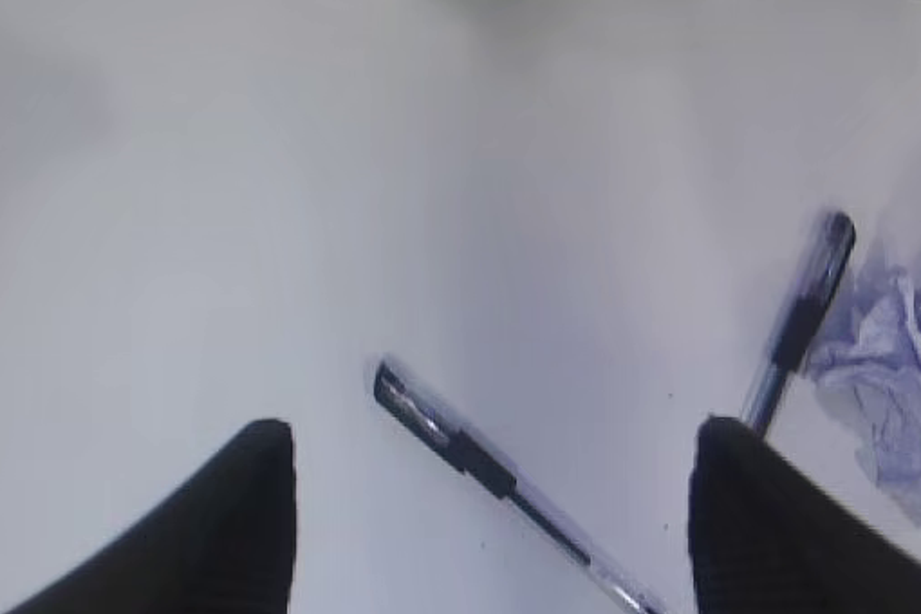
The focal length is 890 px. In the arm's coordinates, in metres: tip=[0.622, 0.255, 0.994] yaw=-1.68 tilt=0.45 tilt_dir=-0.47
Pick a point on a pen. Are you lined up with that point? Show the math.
Pen: pixel (409, 405)
Going straight down, the gripper lands at: (391, 358)
Gap right in the picture ≈ 0.007 m
Gap up in the picture ≈ -0.017 m
Picture right, in the arm's axes = (cos(yaw), sin(yaw)) = (cos(-1.68), sin(-1.68)) = (-0.109, -0.994)
Picture up, in the arm's axes = (-sin(yaw), cos(yaw)) = (0.994, -0.109)
Move = gap right × picture right + gap up × picture up = 0.007 × (-0.109, -0.994) + (-0.017) × (0.994, -0.109) = (-0.018, -0.005) m
New position = tip + move = (0.622, 0.255) + (-0.018, -0.005) = (0.604, 0.250) m
Length of the move = √((-0.018)² + (-0.005)²) = 0.019 m
Lined up (within 0.02 m)? 0.019 < 0.02, so yes
